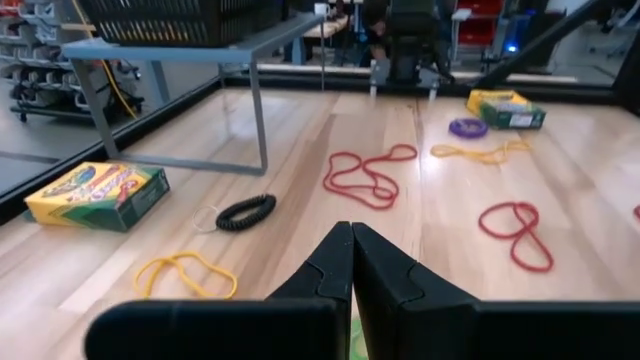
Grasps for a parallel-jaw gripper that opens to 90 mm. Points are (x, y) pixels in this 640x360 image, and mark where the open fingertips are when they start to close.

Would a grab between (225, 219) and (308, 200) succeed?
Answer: No

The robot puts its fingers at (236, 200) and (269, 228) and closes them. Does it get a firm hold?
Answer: Yes

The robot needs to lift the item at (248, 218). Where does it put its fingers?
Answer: [[234, 199], [259, 236]]

